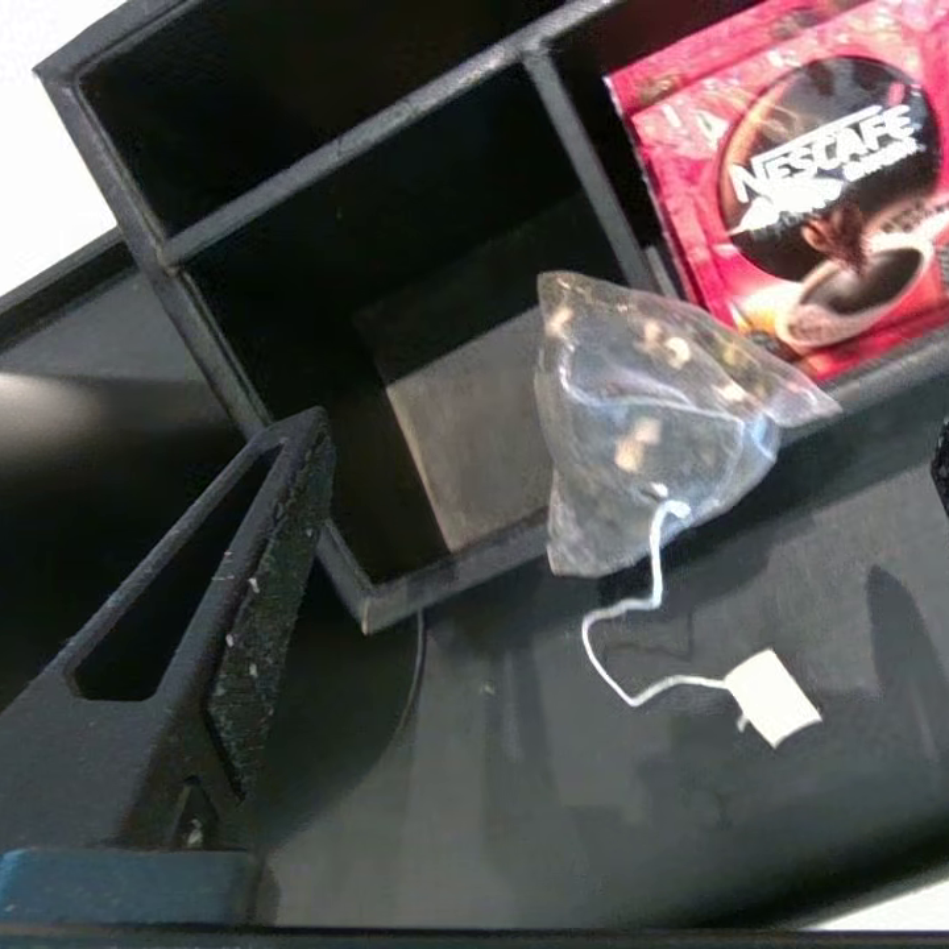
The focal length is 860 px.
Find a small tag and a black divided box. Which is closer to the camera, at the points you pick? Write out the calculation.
Small tag: pixel (771, 700), depth ≈ 22.6 cm
Black divided box: pixel (361, 160), depth ≈ 15.8 cm
Compare the depths: 15.8 < 22.6
Closer: black divided box
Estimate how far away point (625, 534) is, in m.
0.158
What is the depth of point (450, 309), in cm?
22.7
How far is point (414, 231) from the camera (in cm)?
19.8
